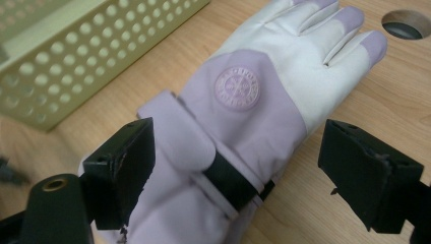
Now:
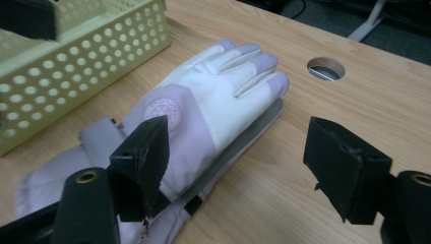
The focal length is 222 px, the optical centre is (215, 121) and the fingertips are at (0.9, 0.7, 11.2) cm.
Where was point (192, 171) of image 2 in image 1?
[281, 158]
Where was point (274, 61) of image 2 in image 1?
[362, 16]
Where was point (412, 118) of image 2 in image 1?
out of view
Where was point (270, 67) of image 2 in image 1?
[358, 24]
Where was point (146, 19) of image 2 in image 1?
out of view
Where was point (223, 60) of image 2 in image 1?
[300, 16]
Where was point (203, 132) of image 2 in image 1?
[289, 109]
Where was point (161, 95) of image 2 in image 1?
[231, 62]
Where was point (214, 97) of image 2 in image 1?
[299, 64]
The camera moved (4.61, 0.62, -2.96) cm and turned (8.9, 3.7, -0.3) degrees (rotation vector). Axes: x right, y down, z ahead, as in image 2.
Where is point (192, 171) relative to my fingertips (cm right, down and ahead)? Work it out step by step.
In image 1: (281, 158)
Lens distortion: small
Without the rotation = (281, 158) rotated by (-8.9, -3.7, 0.3) degrees = (268, 194)
Shift in x = 268 - 192 = 76 px
Pixels from centre = 268 - 215 = 53 px
Depth = (focal length * move right - pixels from centre * move ahead) / shift = (222 * 4.61 - 53 * (-2.96)) / 76 = (1023.42 - (-156.88)) / 76 = 1180.3 / 76 = 15.5 cm
Right of the camera = (x - centre x) * depth / focal length = (192 - 215) * 15.5 / 222 = -1.6 cm
Down from the camera = (y - centre y) * depth / focal length = (171 - 121) * 15.5 / 222 = 3.5 cm
Offset = (right, down, depth) - fingertips = (-1.6, 3.5, 15.5) - (0.9, 0.7, 11.2) = (-2.5, 2.8, 4.3) cm
Between the fingers? no
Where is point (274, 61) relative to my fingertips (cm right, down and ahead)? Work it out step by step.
In image 1: (362, 16)
Lens distortion: small
Without the rotation = (362, 16) rotated by (-8.9, -3.7, 0.3) degrees = (335, 59)
Shift in x = 335 - 274 = 61 px
Pixels from centre = 335 - 215 = 120 px
Depth = (focal length * move right - pixels from centre * move ahead) / shift = (222 * 4.61 - 120 * (-2.96)) / 61 = (1023.42 - (-355.2)) / 61 = 1378.62 / 61 = 22.6 cm
Right of the camera = (x - centre x) * depth / focal length = (274 - 215) * 22.6 / 222 = 6.0 cm
Down from the camera = (y - centre y) * depth / focal length = (61 - 121) * 22.6 / 222 = -6.1 cm
Offset = (right, down, depth) - fingertips = (6.0, -6.1, 22.6) - (0.9, 0.7, 11.2) = (5.1, -6.8, 11.4) cm
Between the fingers? no
